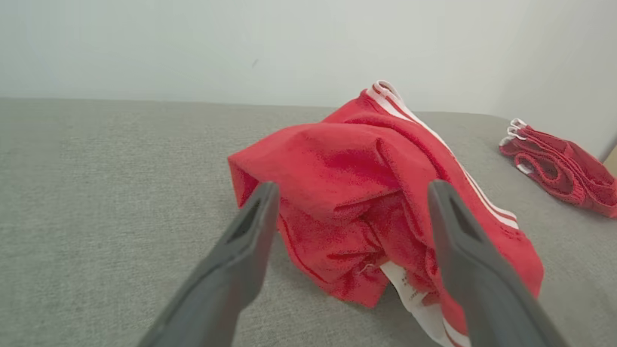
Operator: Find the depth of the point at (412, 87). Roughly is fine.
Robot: About 0.72 m.
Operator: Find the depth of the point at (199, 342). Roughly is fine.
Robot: About 0.07 m.
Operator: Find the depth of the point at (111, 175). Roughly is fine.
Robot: About 0.27 m.
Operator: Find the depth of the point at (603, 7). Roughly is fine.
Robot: About 0.78 m.
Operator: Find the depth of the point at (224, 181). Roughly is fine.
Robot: About 0.29 m.
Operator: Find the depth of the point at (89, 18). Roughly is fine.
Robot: About 0.48 m.
